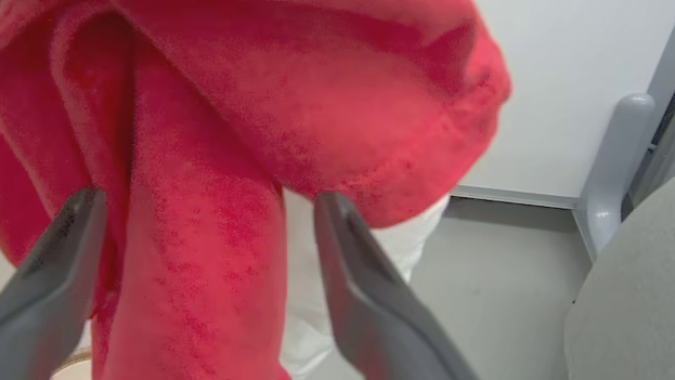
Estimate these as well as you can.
Which one is farther, camera-wise: the surface at (190, 219) or the surface at (581, 123)?
[a] the surface at (190, 219)
[b] the surface at (581, 123)

[b]

The surface at (591, 143) to the surface at (657, 288), how far?
[a] 37.0 centimeters
[b] 54.3 centimeters

[a]

What's the distance to the surface at (80, 207) from the camera position?
[a] 29.9 centimeters
[b] 9.0 centimeters
[c] 54.6 centimeters
[d] 16.4 centimeters

[b]

Where along the depth axis is the surface at (624, 63), counting from the camera?
[a] 107.6 centimeters
[b] 67.7 centimeters
[c] 42.6 centimeters

[b]

What's the depth to the surface at (657, 288)?
[a] 41.6 centimeters
[b] 76.0 centimeters

[a]

